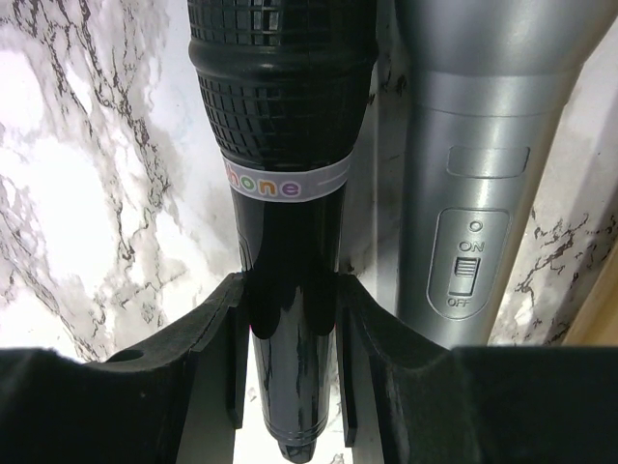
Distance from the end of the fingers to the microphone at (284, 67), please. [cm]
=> 9.0
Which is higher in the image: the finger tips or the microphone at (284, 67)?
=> the microphone at (284, 67)
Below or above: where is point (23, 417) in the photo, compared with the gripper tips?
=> below
